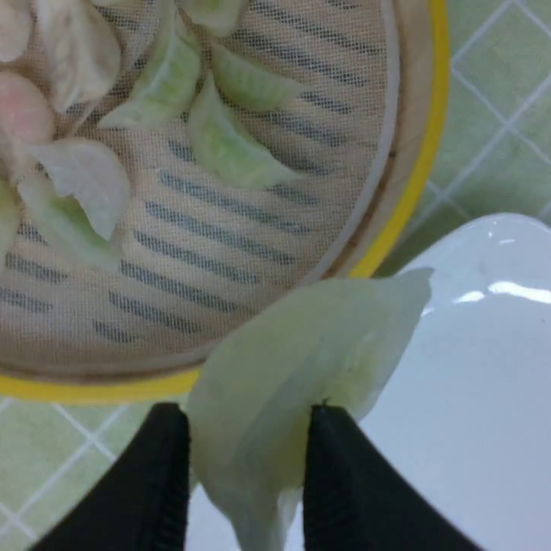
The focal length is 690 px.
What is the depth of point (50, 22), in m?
0.262
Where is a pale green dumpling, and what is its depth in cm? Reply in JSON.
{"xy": [235, 158], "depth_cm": 26.7}
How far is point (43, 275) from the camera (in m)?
0.257
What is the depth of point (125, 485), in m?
0.088
